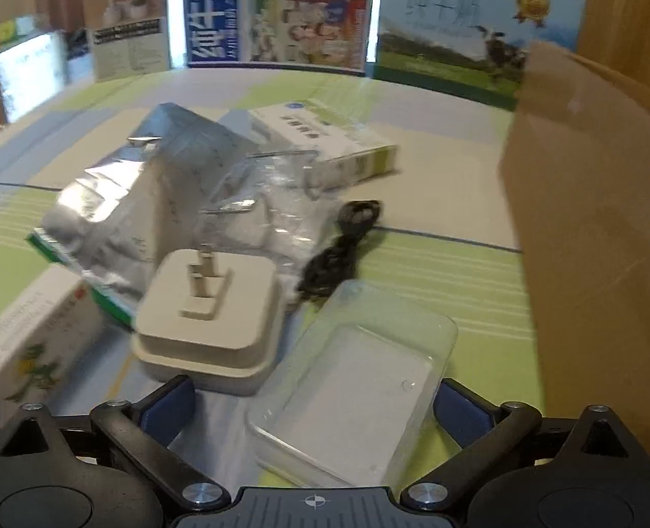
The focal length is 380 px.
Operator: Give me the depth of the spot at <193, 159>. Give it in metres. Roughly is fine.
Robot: About 0.23 m.
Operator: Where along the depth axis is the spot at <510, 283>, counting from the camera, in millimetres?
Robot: About 216 mm.
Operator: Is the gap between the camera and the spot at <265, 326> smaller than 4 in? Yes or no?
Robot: No.
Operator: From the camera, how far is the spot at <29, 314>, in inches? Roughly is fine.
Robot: About 5 in.
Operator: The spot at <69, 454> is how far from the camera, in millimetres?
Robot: About 55 mm.
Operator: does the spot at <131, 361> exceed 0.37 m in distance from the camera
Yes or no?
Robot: No.
